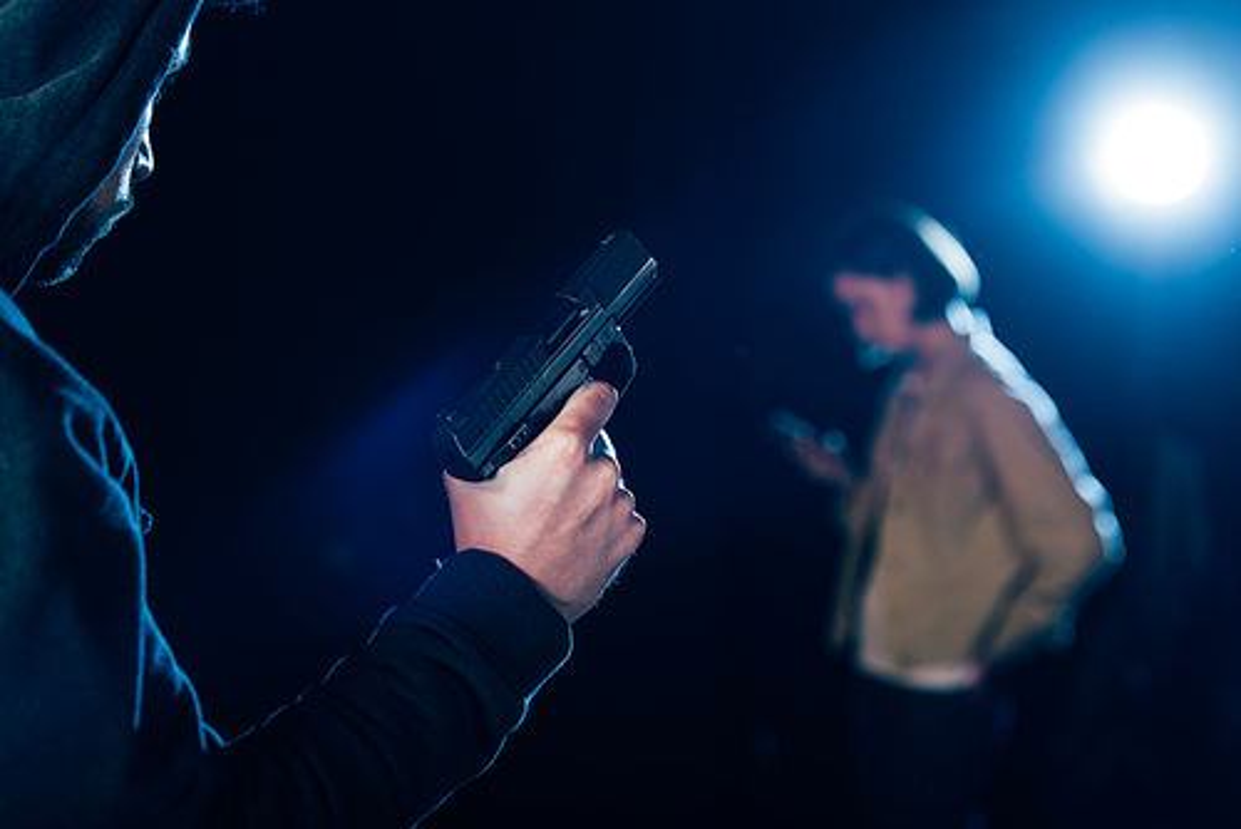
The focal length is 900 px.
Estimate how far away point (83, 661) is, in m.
0.570
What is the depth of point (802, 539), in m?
2.227
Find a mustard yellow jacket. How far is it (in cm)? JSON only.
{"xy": [971, 517], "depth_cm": 156.6}
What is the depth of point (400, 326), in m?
1.364
